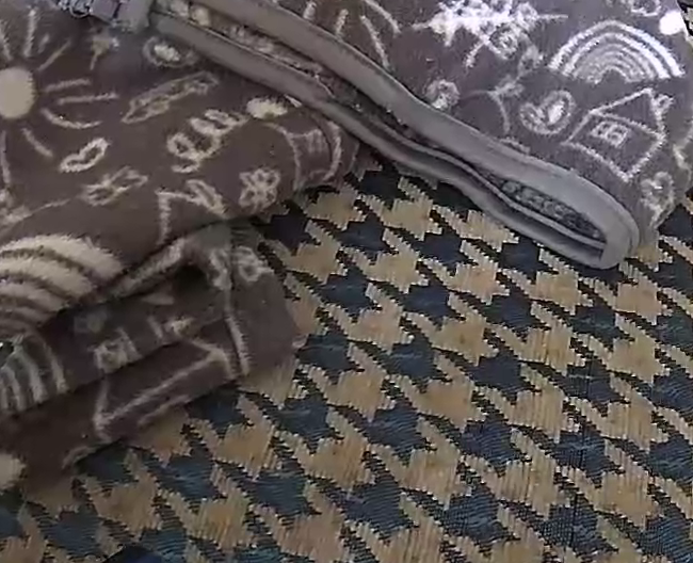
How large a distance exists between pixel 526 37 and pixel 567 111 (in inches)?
1.16

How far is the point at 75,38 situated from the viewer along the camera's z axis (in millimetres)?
235

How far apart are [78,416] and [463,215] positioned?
0.133 metres

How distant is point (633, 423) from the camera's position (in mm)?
200

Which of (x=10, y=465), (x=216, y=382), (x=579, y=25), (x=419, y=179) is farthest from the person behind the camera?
(x=419, y=179)

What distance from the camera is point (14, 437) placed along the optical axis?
0.184 m

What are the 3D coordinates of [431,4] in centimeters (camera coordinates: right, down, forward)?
(2.4, -8.3, 22.7)

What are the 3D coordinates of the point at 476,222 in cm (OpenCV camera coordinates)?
(4.1, -1.9, 25.1)

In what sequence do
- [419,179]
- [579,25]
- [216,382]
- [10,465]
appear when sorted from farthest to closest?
[419,179], [579,25], [216,382], [10,465]

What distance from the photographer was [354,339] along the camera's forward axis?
8.82 inches

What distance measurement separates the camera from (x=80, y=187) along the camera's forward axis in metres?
0.205

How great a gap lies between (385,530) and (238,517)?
37mm

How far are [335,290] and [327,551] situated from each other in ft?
0.266

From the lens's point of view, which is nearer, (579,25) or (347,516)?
(347,516)

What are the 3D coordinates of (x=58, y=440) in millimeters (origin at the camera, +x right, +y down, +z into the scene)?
(-73, 38, 189)

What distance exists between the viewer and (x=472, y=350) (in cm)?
22.0

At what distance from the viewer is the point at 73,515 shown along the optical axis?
0.193 meters

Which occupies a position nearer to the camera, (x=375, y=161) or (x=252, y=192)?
(x=252, y=192)

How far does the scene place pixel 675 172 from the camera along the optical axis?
0.725ft

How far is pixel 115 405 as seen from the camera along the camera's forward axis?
194 millimetres

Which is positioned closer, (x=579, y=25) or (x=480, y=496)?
(x=480, y=496)

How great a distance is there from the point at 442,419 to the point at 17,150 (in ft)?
0.466

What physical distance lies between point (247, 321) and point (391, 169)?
8.7cm
